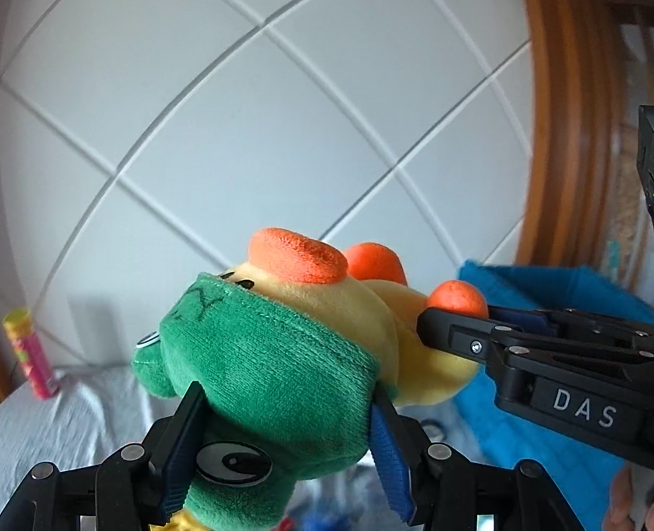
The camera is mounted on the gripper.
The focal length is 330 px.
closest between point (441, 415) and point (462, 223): point (441, 415)
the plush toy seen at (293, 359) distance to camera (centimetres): 10.0
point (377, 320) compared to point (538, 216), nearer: point (377, 320)
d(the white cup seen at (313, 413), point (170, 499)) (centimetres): No white cup in this image.
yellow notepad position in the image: Not found.
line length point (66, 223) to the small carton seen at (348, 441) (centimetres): No small carton in view.
